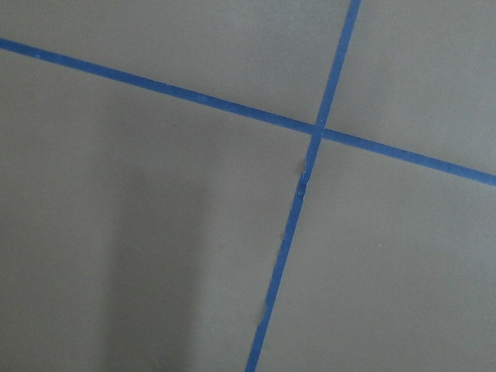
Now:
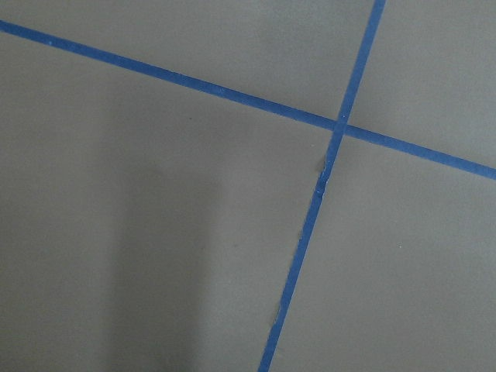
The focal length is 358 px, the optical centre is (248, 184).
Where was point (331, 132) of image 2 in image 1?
[309, 136]
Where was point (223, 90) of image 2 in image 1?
[205, 98]
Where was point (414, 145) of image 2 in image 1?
[389, 146]
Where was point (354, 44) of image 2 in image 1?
[329, 52]
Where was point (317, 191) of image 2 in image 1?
[298, 193]
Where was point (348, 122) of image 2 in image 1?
[325, 126]
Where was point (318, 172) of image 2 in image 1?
[299, 174]
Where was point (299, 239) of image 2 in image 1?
[282, 239]
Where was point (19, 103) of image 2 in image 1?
[8, 114]
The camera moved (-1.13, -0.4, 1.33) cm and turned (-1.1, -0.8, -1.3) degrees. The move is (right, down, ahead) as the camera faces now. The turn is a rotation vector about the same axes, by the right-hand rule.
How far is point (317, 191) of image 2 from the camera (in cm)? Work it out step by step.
Match in image 1: (298, 193)
Lens distortion: small
With the camera's turn undone = (298, 193) rotated by (1.1, 0.8, 1.3) degrees = (303, 187)
Disparity in x = 303 − 317 = -14 px
Pixels from centre = 303 − 248 = 55 px
Depth = (focal length × move right − pixels from centre × move ahead) ÷ disparity = (358 × (-1.13) − 55 × 1.33) ÷ (-14) = (-404.54 − 73.15) ÷ (-14) = -477.69 ÷ (-14) = 34.1 cm
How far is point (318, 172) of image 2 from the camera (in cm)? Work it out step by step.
Match in image 1: (299, 174)
Lens distortion: small
With the camera's turn undone = (299, 174) rotated by (1.1, 0.8, 1.3) degrees = (304, 168)
Disparity in x = 304 − 318 = -14 px
Pixels from centre = 304 − 248 = 56 px
Depth = (focal length × move right − pixels from centre × move ahead) ÷ disparity = (358 × (-1.13) − 56 × 1.33) ÷ (-14) = (-404.54 − 74.48) ÷ (-14) = -479.02 ÷ (-14) = 34.2 cm
